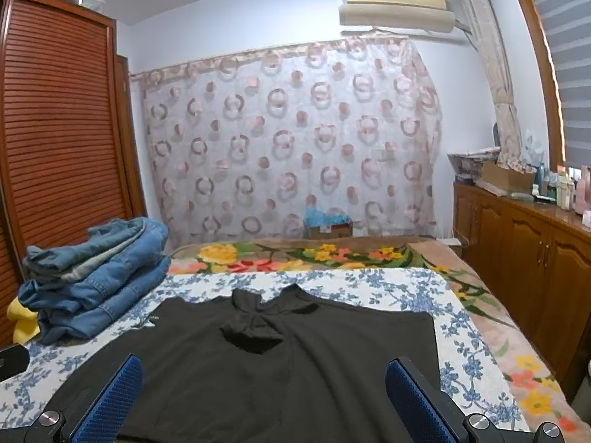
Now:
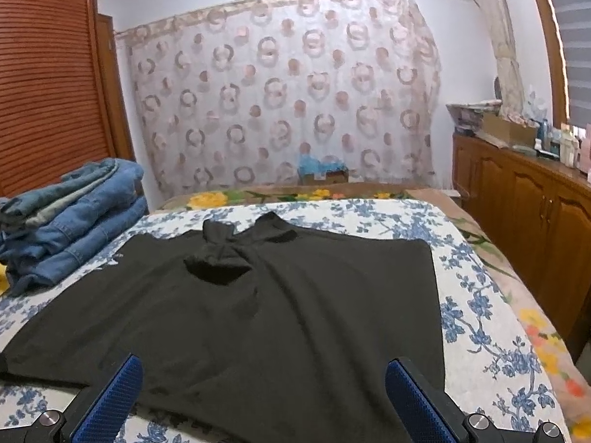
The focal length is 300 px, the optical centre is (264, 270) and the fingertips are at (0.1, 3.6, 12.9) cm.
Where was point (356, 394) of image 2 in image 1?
out of view
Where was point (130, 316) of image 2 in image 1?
[177, 379]
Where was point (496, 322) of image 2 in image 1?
[486, 381]
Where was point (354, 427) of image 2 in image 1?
out of view
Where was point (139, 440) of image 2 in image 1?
out of view
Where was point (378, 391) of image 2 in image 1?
[392, 441]
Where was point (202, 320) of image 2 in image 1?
[244, 384]
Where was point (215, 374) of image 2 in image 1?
[262, 430]
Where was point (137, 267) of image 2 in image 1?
[175, 331]
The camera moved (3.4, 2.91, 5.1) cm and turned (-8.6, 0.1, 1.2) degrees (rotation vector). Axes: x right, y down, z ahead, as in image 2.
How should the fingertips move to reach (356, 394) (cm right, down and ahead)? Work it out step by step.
Same point in image 1: out of view, so can't triangulate
Estimated depth ≈ 15.8 cm
Right of the camera ≈ 5.4 cm
Down from the camera ≈ 7.2 cm
Offset = (right, down, depth) - fingertips = (5.4, 7.2, 15.8) - (0.1, 3.6, 12.9) = (5.3, 3.6, 2.9) cm
Between the fingers? no
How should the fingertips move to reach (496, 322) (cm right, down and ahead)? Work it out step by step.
Same point in image 1: (486, 381)
Lens distortion: too large to triangulate
Estimated depth ≈ 18.7 cm
Right of the camera ≈ 19.0 cm
Down from the camera ≈ 4.3 cm
Offset = (right, down, depth) - fingertips = (19.0, 4.3, 18.7) - (0.1, 3.6, 12.9) = (18.9, 0.7, 5.8) cm
Between the fingers? no
